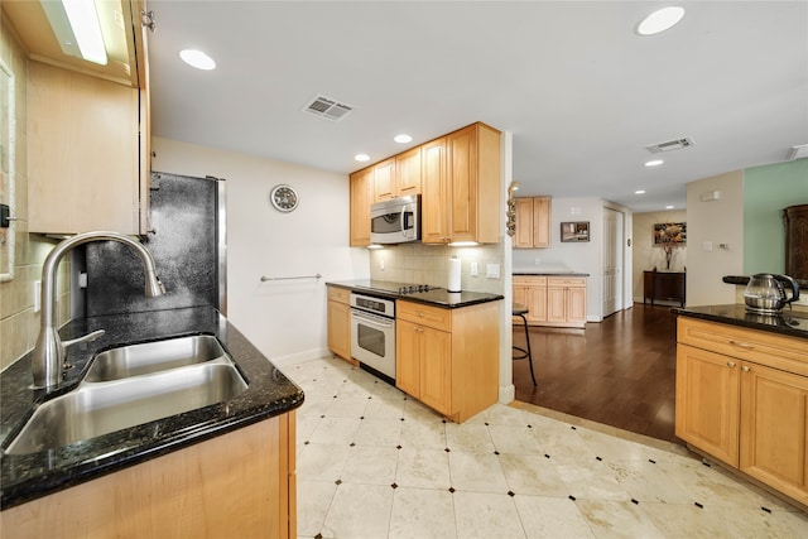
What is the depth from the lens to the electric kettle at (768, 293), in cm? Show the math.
Edge pixels: (743, 293), (799, 293)
True span across the line of sight ≈ 33.4 cm
Span in the image = 799 - 743 = 56 px
Focal length ≈ 310 px
Distance from the camera = focal length × true span / span in the image = 310 × 33.4 / 56 = 184.9 cm
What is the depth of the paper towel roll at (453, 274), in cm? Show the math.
Edge pixels: (454, 256), (454, 292)
True span across the line of sight ≈ 32.8 cm
Span in the image = 292 - 256 = 36 px
Distance from the camera = focal length × true span / span in the image = 310 × 32.8 / 36 = 282.4 cm
